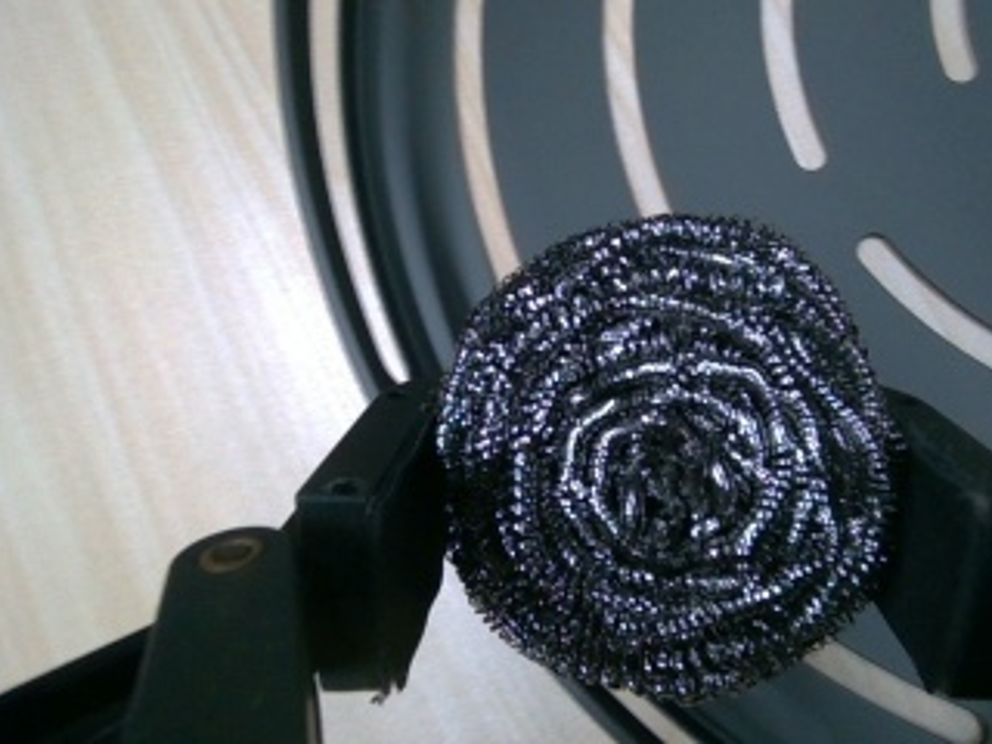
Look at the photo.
is the round steel scrubber thinner than 10 centimetres across
Answer yes or no.
Yes
Depth to the round steel scrubber, please.
6.5 centimetres
